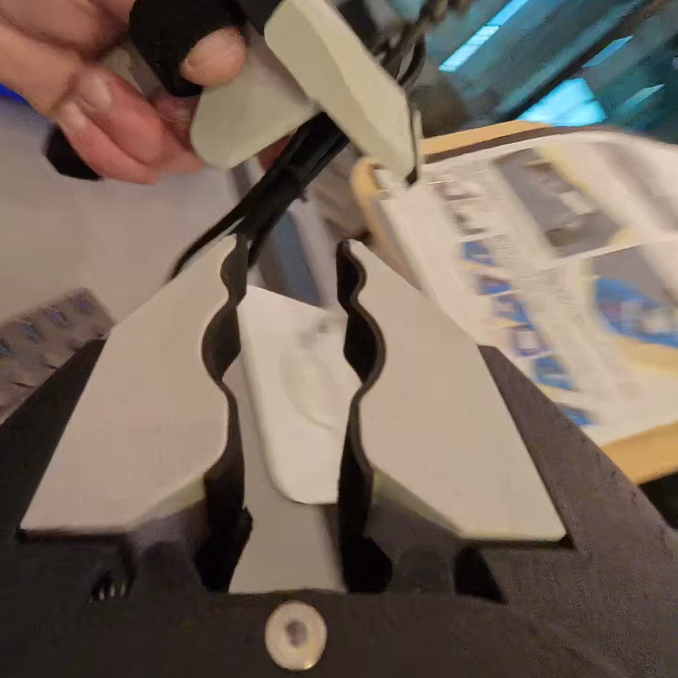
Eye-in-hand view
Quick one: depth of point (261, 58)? 0.138 metres
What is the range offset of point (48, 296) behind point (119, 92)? 0.169 metres
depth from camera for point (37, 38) 0.166 metres
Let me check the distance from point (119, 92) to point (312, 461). 0.358 metres
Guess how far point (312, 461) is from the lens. 0.461 metres
